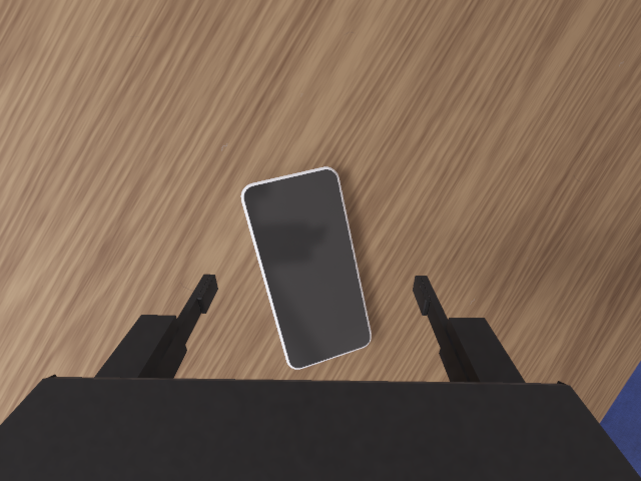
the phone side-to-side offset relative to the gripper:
0.8 centimetres to the left
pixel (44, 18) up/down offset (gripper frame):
11.8 centimetres up
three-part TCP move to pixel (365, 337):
4.0 centimetres to the right, 11.2 centimetres down and 6.8 centimetres forward
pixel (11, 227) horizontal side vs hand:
left
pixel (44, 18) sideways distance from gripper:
17.1 centimetres to the left
